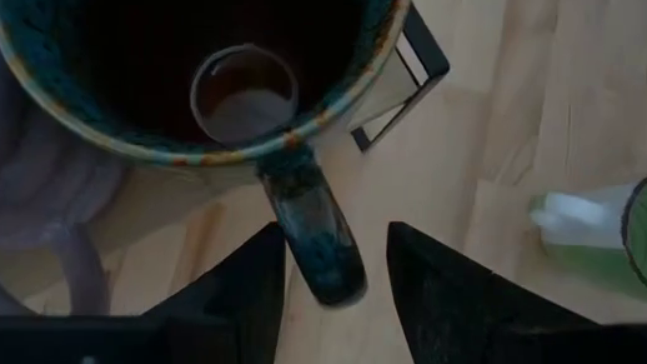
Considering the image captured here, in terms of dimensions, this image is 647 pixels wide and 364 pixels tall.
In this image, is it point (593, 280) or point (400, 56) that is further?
point (593, 280)

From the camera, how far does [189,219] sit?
33.4cm

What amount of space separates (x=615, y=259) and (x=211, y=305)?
0.966 feet

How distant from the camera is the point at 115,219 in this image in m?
0.19

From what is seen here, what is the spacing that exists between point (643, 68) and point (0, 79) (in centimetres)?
50.1

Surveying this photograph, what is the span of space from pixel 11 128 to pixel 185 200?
3.75 inches

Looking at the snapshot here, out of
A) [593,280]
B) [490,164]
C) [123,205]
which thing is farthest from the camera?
[490,164]

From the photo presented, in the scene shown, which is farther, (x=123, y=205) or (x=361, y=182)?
(x=361, y=182)

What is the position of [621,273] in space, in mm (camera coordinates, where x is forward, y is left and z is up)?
(272, -195, -60)

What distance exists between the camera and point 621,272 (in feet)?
0.89

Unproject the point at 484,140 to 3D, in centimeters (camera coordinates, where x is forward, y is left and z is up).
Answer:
(37.2, -14.5, 3.8)

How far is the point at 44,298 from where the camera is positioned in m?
0.31

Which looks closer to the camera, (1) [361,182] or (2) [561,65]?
(1) [361,182]

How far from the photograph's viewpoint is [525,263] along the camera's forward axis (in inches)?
14.15

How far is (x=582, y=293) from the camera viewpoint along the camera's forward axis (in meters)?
0.36

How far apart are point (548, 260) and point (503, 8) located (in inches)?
9.46

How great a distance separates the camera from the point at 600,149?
38.2cm

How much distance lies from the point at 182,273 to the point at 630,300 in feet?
1.27

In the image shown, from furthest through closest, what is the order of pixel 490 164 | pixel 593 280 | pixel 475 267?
pixel 490 164, pixel 593 280, pixel 475 267

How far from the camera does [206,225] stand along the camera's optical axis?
335 millimetres

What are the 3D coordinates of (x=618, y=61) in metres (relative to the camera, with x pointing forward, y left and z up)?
(0.397, -0.285, 0.116)

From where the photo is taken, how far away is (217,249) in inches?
13.13

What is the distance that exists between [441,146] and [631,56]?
0.708 feet
